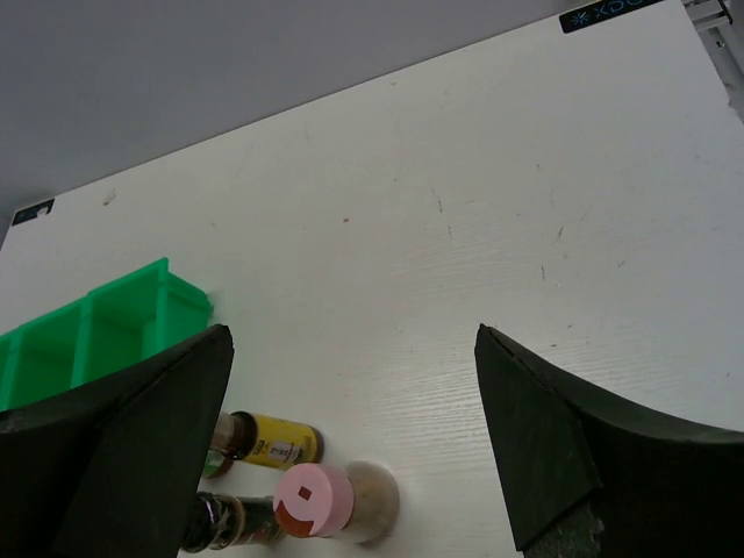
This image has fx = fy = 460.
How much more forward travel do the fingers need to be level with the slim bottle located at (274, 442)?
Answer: 5.2cm
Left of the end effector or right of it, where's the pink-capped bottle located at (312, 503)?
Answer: Left
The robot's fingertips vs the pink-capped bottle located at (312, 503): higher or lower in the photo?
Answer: Higher
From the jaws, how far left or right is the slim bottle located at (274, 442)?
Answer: 7.3cm to the left
